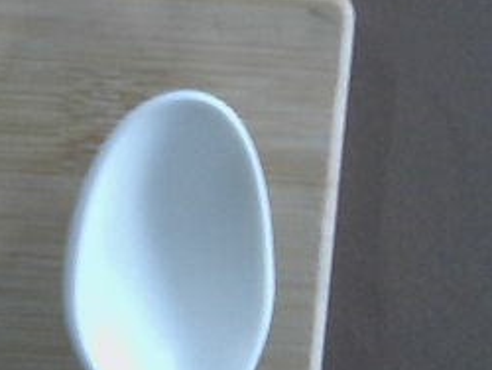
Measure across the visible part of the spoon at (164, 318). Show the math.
Real span ≈ 3.2 cm
Edge pixels: (67, 318), (270, 318)
Apparent span = 270 − 67 = 203 px
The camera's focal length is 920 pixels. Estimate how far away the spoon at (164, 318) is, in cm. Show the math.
Depth = focal length × real span ÷ apparent span = 920 × 3.2 ÷ 203 = 14.5 cm
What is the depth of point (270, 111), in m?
0.16
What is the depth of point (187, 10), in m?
0.16
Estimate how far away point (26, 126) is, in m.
0.16
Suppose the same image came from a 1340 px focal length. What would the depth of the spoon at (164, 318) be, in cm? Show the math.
Depth = focal length × real span ÷ apparent span = 1340 × 3.2 ÷ 203 = 21.1 cm
